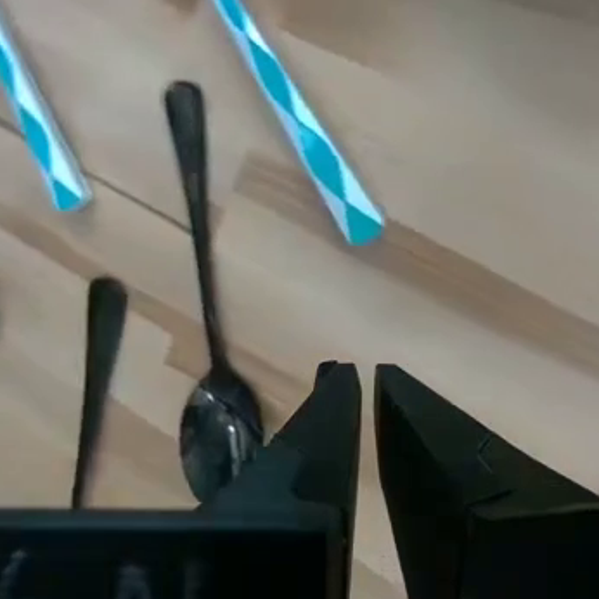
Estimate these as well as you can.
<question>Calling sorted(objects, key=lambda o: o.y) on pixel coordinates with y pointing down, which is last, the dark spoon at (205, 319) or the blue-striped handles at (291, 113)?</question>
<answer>the dark spoon</answer>
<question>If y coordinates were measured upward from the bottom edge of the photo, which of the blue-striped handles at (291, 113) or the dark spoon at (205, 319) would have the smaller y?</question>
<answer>the dark spoon</answer>
